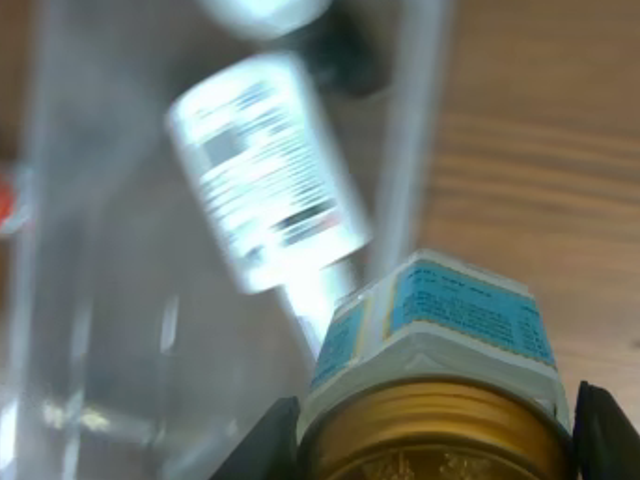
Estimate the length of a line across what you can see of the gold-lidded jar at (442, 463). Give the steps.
Actual size ≈ 3.1 cm
Edge pixels: (303, 463), (571, 463)
Apparent size = 571 − 303 = 268 px
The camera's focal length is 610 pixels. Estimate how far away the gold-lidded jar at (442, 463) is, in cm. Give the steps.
Depth = focal length × actual size / apparent size = 610 × 3.1 / 268 = 7.1 cm
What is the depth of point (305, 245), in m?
0.26
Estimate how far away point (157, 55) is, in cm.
30.4
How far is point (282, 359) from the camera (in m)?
0.31
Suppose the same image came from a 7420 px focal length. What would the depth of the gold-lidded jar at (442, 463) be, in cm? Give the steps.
Depth = focal length × actual size / apparent size = 7420 × 3.1 / 268 = 85.8 cm
